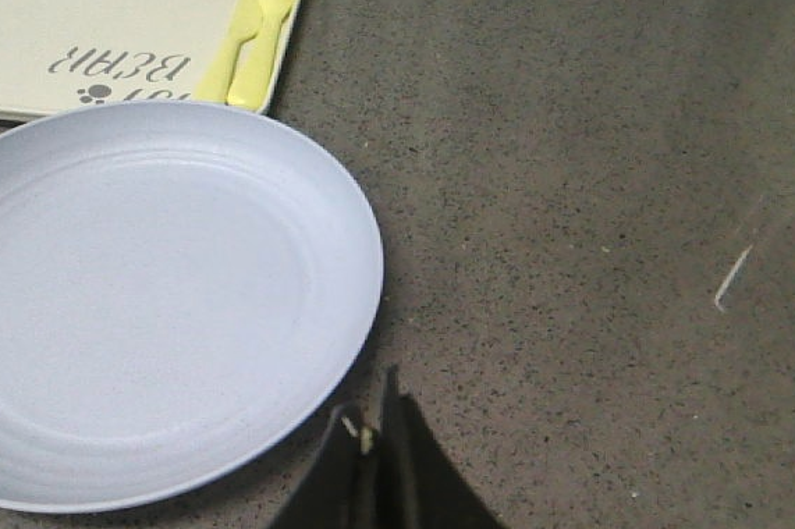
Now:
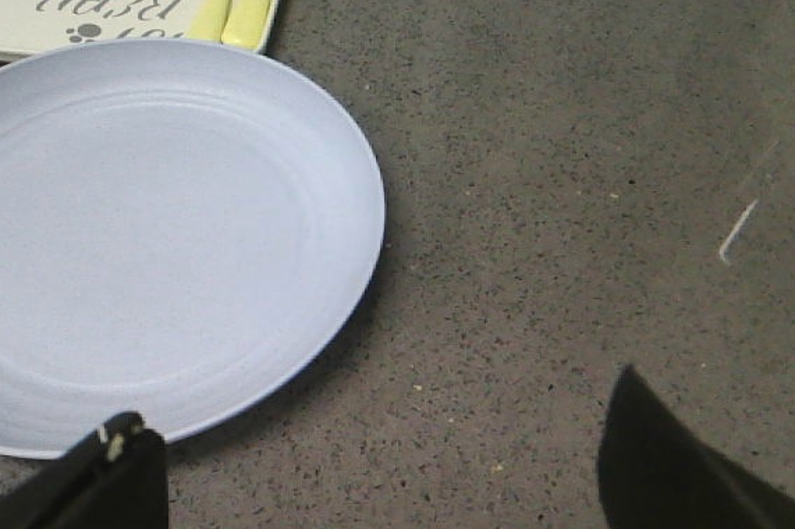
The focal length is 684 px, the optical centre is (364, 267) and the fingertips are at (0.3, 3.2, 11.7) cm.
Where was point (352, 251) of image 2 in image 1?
[352, 304]
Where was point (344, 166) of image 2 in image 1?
[343, 221]
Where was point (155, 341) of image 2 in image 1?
[157, 394]
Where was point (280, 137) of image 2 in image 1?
[282, 193]
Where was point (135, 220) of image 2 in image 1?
[140, 275]
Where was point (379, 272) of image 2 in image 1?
[378, 324]
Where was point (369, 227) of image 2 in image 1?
[368, 281]
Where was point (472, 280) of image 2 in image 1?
[468, 332]
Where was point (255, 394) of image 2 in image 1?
[255, 448]
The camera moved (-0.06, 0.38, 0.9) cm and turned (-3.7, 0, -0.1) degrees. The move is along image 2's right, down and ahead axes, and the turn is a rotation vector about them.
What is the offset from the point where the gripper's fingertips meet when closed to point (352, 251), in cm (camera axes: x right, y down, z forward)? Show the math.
In image 1: (352, 304)
Lens distortion: small
Corrected for the turn = (352, 304) rotated by (3.7, 0, 0.1) degrees = (352, 260)
Parallax in y = 260 − 251 = 9 px, too small to triangulate
Estimated depth ≈ 29.8 cm
Right of the camera = (x − centre x) × depth / focal length = (352 − 364) × 29.8 / 684 = -0.5 cm
Down from the camera = (y − centre y) × depth / focal length = (251 − 267) × 29.8 / 684 = -0.7 cm
Offset = (right, down, depth) − fingertips = (-0.5, -0.7, 29.8) − (0.3, 3.2, 11.7) = (-0.8, -3.9, 18.1) cm
If I closed now, would that point be between the fingertips? no
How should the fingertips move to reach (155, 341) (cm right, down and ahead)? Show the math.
In image 1: (157, 394)
Lens distortion: small
Corrected for the turn = (157, 394) rotated by (3.7, 0, 0.1) degrees = (159, 348)
Parallax in y = 348 − 341 = 7 px, too small to triangulate
Estimated depth ≈ 28.8 cm
Right of the camera = (x − centre x) × depth / focal length = (155 − 364) × 28.8 / 684 = -8.8 cm
Down from the camera = (y − centre y) × depth / focal length = (341 − 267) × 28.8 / 684 = 3.1 cm
Offset = (right, down, depth) − fingertips = (-8.8, 3.1, 28.8) − (0.3, 3.2, 11.7) = (-9.1, -0.1, 17.1) cm
If I closed now, would that point be between the fingertips? no
